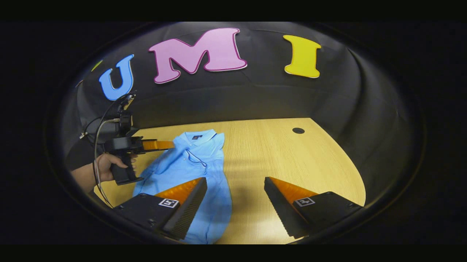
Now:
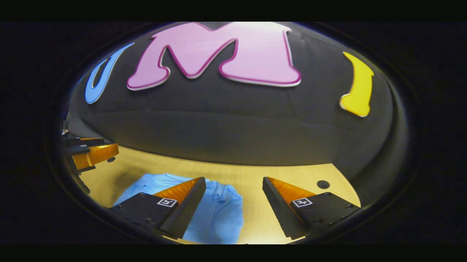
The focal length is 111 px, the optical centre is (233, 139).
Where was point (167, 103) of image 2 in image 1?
[181, 88]
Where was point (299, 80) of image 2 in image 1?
[246, 64]
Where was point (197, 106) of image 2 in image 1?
[198, 86]
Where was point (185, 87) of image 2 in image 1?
[190, 78]
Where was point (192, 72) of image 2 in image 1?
[192, 71]
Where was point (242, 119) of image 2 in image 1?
[222, 88]
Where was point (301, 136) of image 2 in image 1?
[263, 93]
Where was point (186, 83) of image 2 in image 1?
[189, 76]
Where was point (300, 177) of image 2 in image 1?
[280, 126]
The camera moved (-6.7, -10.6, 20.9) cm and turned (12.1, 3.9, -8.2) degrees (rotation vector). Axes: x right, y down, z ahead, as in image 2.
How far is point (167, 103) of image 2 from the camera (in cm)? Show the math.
In image 1: (181, 88)
Lens distortion: too large to triangulate
Estimated depth ≈ 20.8 cm
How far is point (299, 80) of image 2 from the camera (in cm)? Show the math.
In image 1: (246, 64)
Lens distortion: too large to triangulate
Estimated depth ≈ 15.3 cm
